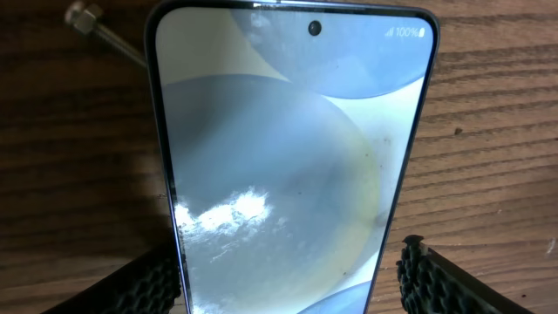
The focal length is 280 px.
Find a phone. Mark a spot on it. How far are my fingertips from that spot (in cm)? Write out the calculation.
Where the fingertips would meet: at (277, 258), depth: about 9.5 cm
Phone: at (289, 78), depth: about 7.0 cm
Forward = object depth - fingertip depth = 7.0 - 9.5 = -2.5 cm
Right of the fingertips: about 0.3 cm
Down from the fingertips: about -5.3 cm
Total distance = sqrt(forward^2 + right^2 + down^2) = sqrt((-2.5)^2 + 0.3^2 + (-5.3)^2) = 5.9 cm
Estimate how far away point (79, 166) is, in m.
0.08
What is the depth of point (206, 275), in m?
0.09
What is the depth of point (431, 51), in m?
0.08
